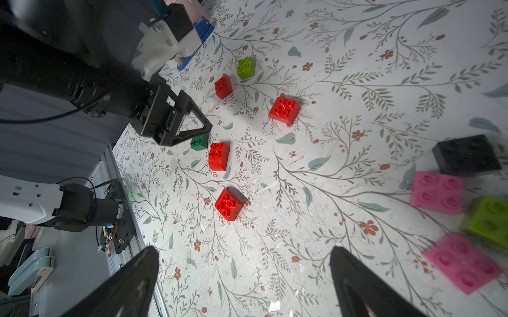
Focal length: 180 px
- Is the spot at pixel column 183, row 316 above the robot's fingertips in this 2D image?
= no
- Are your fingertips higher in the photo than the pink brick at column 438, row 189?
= no
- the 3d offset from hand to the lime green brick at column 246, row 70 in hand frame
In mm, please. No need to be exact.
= 3 to the left, 70 up, 331 forward
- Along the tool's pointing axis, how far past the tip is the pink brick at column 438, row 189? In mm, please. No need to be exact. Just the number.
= 74
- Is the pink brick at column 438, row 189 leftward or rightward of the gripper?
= right
